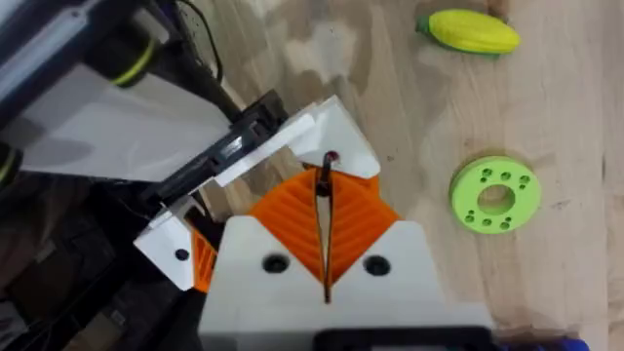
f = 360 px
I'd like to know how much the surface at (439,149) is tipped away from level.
0°
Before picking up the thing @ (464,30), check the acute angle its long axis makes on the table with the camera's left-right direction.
13°
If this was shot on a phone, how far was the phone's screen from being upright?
64°
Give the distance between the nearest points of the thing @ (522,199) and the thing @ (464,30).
103 mm
